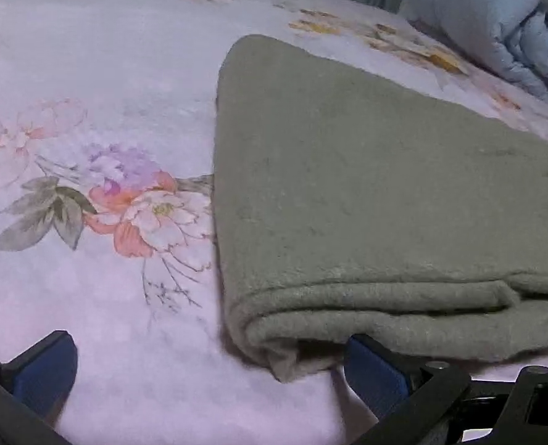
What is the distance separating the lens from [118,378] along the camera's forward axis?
0.437 feet

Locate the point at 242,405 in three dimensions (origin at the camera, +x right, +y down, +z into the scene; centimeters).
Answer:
(-0.9, 5.9, 14.1)

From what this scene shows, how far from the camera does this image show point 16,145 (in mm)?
224

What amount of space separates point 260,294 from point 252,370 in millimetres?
32

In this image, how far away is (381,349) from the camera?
127mm

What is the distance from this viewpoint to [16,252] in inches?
6.36

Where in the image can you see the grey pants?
(386, 203)

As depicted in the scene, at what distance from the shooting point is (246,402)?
14.2 centimetres

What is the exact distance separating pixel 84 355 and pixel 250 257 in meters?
0.06

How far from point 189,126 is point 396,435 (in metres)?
0.25

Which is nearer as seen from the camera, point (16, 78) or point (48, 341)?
point (48, 341)

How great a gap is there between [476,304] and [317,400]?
71 mm

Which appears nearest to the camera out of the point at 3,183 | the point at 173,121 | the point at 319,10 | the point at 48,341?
the point at 48,341

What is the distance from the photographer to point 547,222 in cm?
23.3

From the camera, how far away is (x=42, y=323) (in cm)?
13.9

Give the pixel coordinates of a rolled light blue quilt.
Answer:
[515, 18]

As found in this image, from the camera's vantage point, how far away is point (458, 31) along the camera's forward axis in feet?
3.40

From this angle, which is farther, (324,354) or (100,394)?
(324,354)

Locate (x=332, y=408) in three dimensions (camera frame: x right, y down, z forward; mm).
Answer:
(21, 63, 149)
